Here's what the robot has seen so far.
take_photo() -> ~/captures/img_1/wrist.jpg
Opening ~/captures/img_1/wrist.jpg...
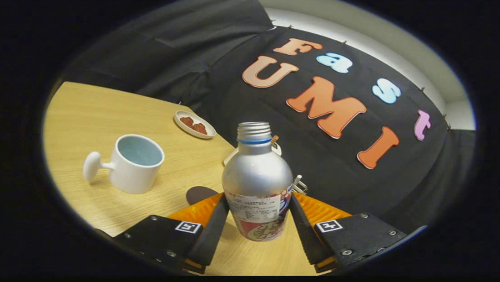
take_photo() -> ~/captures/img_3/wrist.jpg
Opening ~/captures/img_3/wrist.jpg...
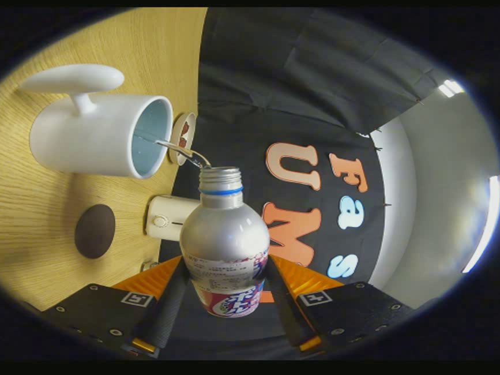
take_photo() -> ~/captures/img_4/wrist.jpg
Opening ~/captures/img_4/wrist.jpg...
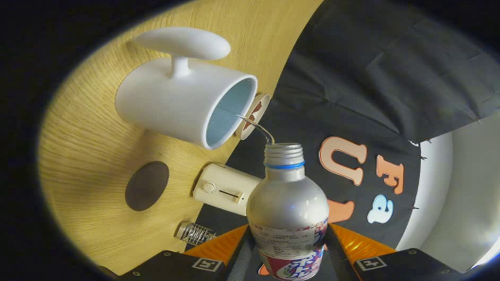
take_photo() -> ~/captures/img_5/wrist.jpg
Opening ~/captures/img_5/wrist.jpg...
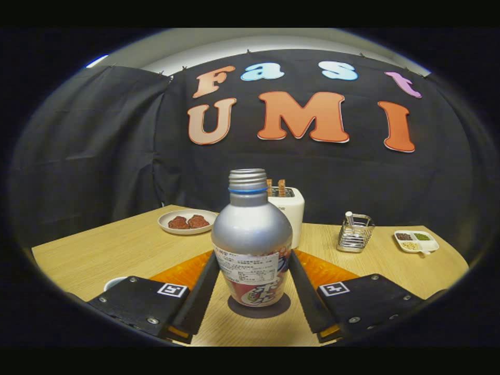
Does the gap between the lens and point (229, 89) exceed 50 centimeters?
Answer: yes
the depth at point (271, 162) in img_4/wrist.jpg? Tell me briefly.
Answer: 11.1 centimeters from the camera.
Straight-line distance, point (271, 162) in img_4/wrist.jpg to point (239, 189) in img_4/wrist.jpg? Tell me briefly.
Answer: About 32.4 centimeters apart.
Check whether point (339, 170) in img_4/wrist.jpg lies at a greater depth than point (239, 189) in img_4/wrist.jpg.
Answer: yes
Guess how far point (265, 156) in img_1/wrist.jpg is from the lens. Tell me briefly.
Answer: 11.5 centimeters.
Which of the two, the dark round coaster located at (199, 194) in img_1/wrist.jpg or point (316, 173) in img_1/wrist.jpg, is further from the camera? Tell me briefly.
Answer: It's point (316, 173) in img_1/wrist.jpg.
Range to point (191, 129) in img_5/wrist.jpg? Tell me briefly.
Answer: 80.3 centimeters or so.
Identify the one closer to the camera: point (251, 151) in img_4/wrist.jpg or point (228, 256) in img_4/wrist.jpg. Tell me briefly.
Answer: That would be point (228, 256) in img_4/wrist.jpg.
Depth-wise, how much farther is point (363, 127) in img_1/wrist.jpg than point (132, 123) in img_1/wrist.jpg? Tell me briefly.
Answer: Looks like 18.4 centimeters.
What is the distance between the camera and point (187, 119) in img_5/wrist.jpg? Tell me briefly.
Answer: Approximately 82.8 centimeters.
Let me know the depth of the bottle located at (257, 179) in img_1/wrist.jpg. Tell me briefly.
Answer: Maybe 10.6 centimeters.
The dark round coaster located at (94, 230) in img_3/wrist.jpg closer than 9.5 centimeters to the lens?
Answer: no
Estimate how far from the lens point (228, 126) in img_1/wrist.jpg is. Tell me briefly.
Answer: Maybe 72.7 centimeters.
